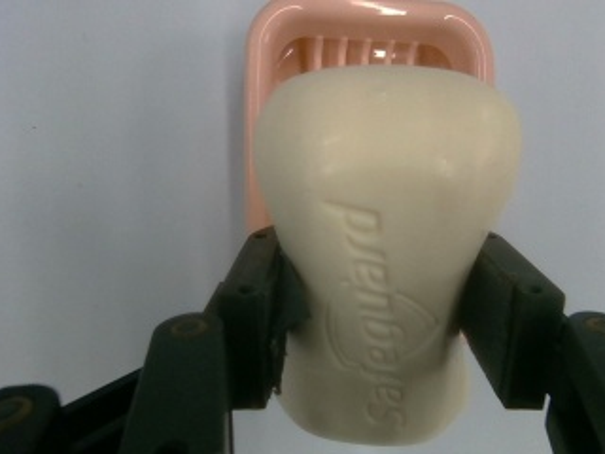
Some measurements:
- which is nearer, the surface at 55,311 or the surface at 500,252
Format: JSON
- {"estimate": "surface at 500,252"}
- Find the distance between the surface at 21,140 and the camera. I need it in centimeters. Format: JSON
- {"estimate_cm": 15.4}
- Work out how far the surface at 201,27 is from the camera's viewpoint. I need it in centimeters. Format: JSON
- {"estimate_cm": 15.5}
- Find out if the surface at 82,38 is farther than 30 cm from the camera
Format: JSON
- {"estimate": false}
- Tell me the distance from the viewpoint to the surface at 518,335. I need it in centimeters. Format: JSON
- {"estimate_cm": 7.0}
- How far from the camera would you say the surface at 82,246 is in centimeters? Format: JSON
- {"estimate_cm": 16.0}
- Distance, the surface at 82,246 to the surface at 518,335 in centimeters? Format: JSON
- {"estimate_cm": 15.1}
